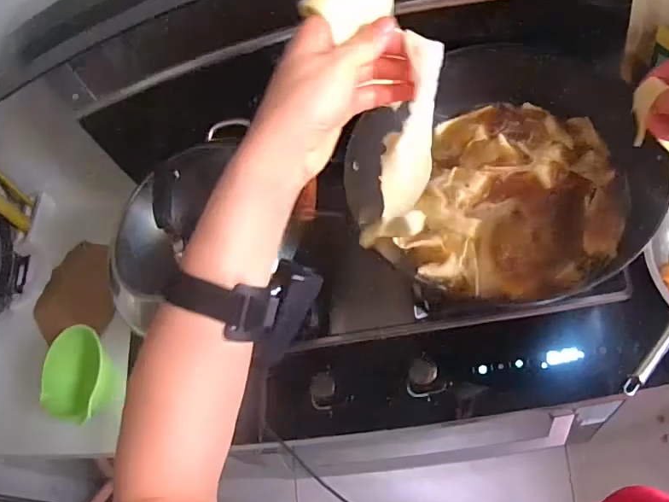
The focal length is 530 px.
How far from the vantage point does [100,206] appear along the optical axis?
99.2 centimetres

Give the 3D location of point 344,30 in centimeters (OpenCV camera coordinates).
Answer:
(0.1, -15.0, 34.0)

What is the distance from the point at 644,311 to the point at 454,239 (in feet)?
0.943

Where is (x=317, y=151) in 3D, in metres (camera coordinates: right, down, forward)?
(-0.012, -0.062, 0.327)

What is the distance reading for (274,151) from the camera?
0.996 feet

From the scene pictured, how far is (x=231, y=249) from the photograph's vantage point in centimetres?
31.0

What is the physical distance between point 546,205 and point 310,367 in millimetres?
377

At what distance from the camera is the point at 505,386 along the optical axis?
0.656m

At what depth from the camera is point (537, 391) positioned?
652 millimetres

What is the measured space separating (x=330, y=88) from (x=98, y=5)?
1.449 ft

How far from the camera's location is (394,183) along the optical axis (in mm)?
401

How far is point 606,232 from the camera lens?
0.590m

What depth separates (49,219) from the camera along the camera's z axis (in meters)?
1.000

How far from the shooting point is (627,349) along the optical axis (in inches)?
24.66

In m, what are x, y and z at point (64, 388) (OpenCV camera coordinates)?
(-0.469, 0.209, 0.787)
